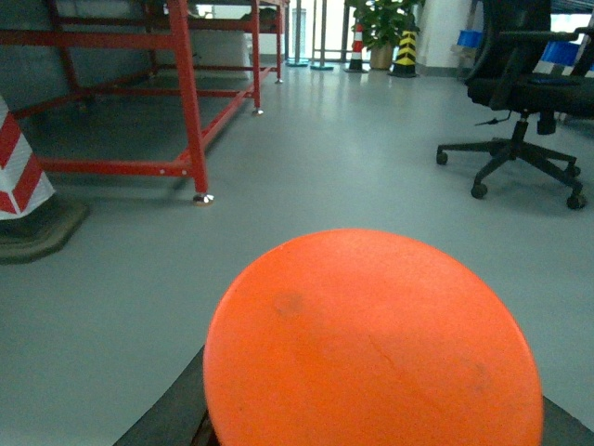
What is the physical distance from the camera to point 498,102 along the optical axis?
4.603 feet

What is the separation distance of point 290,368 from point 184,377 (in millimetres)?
28

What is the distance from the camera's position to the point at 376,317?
0.214 ft

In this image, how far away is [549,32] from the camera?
121.9 centimetres

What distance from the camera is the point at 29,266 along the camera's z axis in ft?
3.45

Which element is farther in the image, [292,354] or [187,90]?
[187,90]

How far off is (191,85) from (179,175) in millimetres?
322

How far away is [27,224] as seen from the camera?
1101 millimetres

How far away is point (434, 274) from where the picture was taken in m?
0.07

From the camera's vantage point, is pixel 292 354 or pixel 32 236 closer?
pixel 292 354

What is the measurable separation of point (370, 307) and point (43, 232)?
1.35 m

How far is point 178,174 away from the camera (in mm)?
1349

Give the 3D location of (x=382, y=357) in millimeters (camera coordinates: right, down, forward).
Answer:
(13, 21, 63)

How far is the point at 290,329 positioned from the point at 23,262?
128.4 centimetres

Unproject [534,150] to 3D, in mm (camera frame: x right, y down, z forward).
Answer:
(996, -349, 1597)

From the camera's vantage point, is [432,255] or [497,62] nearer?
[432,255]

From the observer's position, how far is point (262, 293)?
0.228 feet
